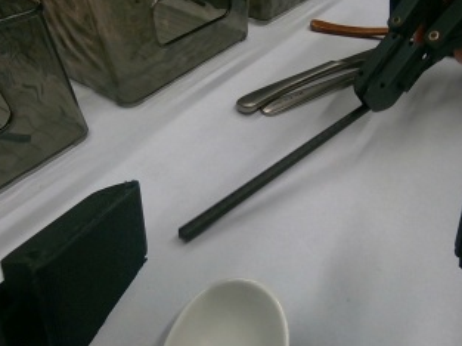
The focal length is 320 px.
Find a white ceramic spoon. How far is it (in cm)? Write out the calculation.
Position in the image: (228, 318)
Edge pixels: (179, 314), (284, 314)
Span in pixels = 284 − 179 = 105 px
Actual span ≈ 3.9 cm
Depth = focal length × actual span / span in pixels = 320 × 3.9 / 105 = 11.9 cm
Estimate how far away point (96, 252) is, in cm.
6.8
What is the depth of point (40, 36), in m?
0.149
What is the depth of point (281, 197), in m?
0.180
